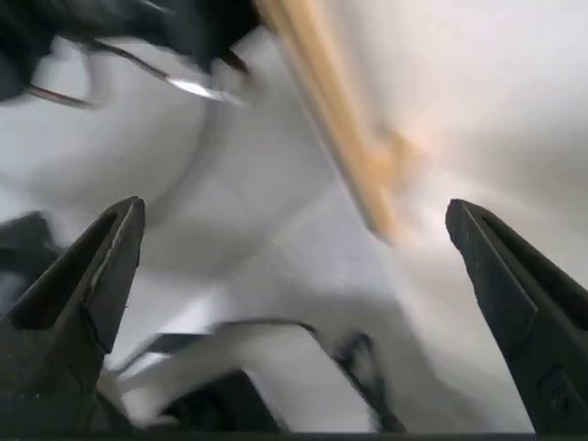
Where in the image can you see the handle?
(350,123)

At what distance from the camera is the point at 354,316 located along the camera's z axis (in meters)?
0.77

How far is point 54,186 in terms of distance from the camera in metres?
0.62

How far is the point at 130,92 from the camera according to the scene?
0.60 meters

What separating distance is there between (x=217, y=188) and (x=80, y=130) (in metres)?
0.27

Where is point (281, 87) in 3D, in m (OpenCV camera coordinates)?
(-0.025, -0.245, 0.733)

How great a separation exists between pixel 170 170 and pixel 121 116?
5.19 inches

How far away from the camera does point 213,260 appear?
0.89 metres

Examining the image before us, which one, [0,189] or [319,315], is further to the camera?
[319,315]

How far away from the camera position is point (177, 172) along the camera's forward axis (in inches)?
28.44

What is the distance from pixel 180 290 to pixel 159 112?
0.42 metres

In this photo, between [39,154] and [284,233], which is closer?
[39,154]

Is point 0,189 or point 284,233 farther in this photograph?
point 284,233

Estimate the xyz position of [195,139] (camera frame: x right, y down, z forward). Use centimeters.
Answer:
(-17.8, -14.6, 70.5)

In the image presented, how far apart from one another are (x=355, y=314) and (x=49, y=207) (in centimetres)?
58.0

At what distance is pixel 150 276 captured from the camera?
2.706 ft

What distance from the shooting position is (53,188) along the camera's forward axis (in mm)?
625

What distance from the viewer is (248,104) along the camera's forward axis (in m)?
0.72
